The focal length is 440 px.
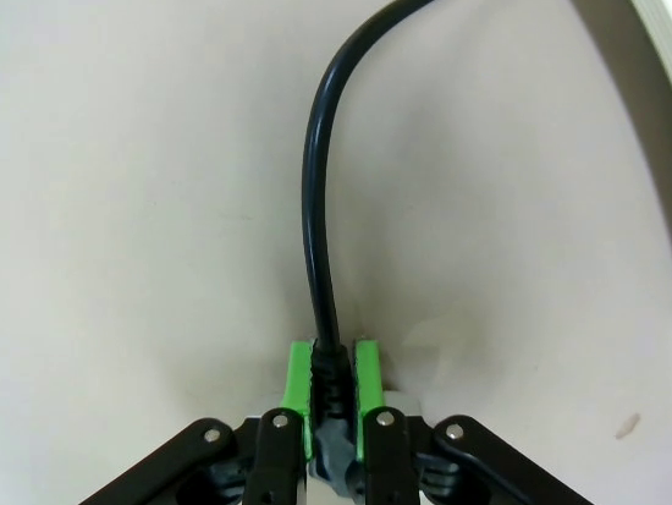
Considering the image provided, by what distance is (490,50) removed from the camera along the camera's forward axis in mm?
144

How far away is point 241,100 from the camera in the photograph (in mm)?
148

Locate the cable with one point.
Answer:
(320,252)

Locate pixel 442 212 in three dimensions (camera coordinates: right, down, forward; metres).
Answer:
(0.038, -0.014, 0.155)

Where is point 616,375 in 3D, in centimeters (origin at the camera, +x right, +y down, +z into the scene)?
(12.8, 5.6, 16.9)

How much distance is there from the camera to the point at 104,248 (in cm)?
15.8

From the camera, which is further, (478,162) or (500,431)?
(500,431)

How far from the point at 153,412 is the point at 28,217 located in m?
0.10

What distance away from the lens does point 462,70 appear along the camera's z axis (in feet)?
0.48

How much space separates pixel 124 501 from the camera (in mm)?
72

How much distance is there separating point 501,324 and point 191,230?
0.404 ft

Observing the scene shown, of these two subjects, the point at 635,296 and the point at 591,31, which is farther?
the point at 635,296

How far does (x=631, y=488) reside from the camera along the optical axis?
7.23 inches

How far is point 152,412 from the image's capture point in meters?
0.17

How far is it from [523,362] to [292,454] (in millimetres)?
116

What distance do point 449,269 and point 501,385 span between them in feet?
0.18

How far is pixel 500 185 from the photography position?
153 mm
